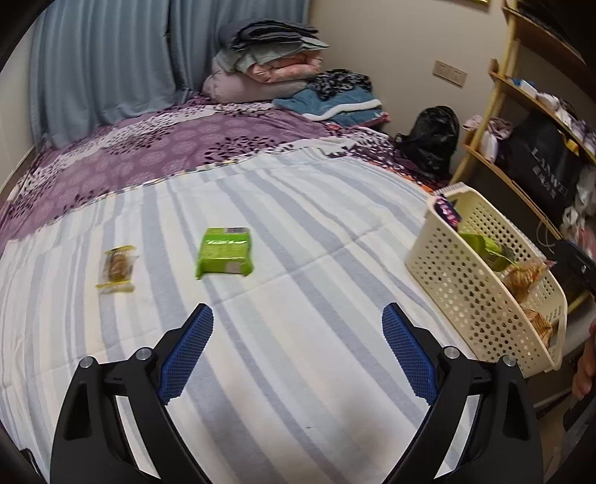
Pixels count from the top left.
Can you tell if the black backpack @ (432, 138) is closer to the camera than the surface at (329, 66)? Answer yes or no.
yes
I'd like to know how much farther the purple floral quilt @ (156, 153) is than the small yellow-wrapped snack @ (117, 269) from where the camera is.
41.8 cm
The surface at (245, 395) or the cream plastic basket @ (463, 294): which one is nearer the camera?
the surface at (245, 395)
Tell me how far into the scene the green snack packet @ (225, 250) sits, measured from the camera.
26.5 cm
